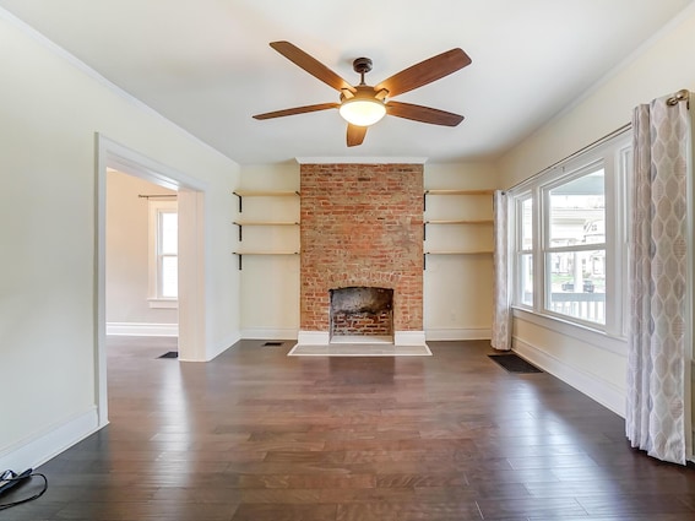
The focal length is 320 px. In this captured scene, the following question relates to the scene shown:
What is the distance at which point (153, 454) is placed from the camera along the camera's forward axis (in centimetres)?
209

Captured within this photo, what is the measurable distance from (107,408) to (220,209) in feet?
8.47

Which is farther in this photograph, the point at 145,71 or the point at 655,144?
the point at 145,71

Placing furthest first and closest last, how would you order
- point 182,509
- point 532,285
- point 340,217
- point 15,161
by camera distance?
point 340,217 > point 532,285 > point 15,161 > point 182,509

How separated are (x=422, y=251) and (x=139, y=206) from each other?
4.48 metres

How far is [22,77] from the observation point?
1983 millimetres

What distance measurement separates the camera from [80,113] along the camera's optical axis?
2.34 metres

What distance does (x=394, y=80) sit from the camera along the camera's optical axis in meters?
2.01

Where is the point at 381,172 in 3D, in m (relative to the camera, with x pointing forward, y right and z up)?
(4.53, 0.50, 1.24)

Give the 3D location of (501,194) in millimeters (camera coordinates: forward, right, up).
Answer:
(4206, 2066, 881)

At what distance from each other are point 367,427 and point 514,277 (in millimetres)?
3070

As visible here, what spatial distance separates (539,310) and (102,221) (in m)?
4.25

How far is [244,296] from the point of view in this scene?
196 inches

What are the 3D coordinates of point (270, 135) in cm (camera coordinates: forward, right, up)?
(368, -86, 140)

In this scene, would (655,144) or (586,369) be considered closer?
(655,144)

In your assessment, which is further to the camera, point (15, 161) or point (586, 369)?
point (586, 369)

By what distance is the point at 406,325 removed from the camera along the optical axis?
178 inches

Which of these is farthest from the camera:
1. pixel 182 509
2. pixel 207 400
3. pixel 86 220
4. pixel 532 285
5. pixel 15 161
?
pixel 532 285

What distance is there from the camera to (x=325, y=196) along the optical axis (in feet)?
15.0

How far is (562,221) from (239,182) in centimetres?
426

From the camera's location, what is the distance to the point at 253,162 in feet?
15.6

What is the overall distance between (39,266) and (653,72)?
4.10m

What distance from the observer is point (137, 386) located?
3.19 m
